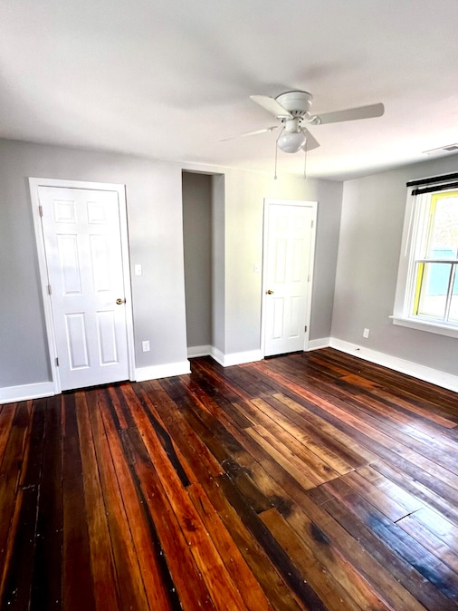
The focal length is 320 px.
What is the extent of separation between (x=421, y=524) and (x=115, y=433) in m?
2.13

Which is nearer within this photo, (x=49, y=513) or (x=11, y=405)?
(x=49, y=513)

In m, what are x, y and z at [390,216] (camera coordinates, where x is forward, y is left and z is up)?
(4.03, -1.97, 1.08)

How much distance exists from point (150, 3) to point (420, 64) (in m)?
1.33

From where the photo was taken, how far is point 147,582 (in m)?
1.34

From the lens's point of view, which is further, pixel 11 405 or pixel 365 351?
pixel 365 351

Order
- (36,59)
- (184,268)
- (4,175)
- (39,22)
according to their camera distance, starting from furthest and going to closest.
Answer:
(184,268), (4,175), (36,59), (39,22)

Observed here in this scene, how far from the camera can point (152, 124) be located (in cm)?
241

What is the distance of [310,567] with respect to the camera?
4.71ft

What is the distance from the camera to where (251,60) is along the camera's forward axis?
1.62 meters

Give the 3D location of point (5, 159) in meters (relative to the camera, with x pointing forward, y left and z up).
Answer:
(2.75, 1.95, 1.26)

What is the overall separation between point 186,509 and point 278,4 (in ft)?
7.88

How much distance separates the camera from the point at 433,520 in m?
1.75

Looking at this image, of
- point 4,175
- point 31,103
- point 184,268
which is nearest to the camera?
point 31,103

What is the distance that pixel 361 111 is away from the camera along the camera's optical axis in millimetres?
1767

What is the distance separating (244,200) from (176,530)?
132 inches

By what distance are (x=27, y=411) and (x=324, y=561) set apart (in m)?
2.69

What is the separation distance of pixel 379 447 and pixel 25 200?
144 inches

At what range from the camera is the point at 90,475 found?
2.00 meters

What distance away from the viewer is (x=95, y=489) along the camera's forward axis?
1.87 meters

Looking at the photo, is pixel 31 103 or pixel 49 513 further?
pixel 31 103

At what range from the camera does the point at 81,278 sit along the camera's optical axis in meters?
3.13

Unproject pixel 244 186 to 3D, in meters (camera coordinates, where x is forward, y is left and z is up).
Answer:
(3.85, -0.18, 1.40)
